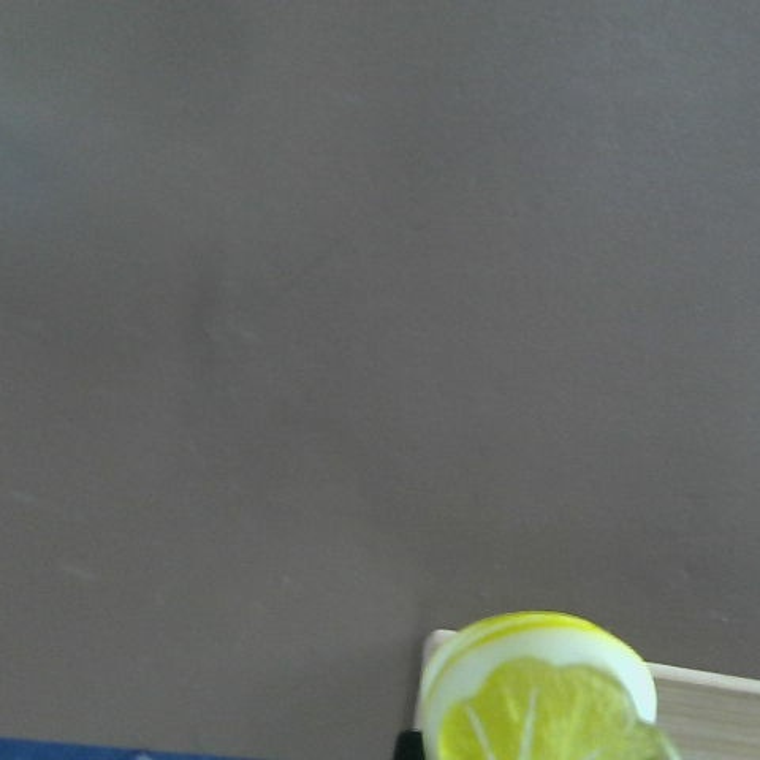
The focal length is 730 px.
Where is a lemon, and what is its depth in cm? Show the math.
Position in the image: (523, 684)
Edges: (421, 686), (653, 686)
Apparent size = 653 - 421 = 232 px
Actual size ≈ 4.3 cm
Depth = focal length · actual size / apparent size = 730 · 4.3 / 232 = 13.5 cm
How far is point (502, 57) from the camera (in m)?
0.285
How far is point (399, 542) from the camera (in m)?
0.246
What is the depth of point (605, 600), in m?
0.238
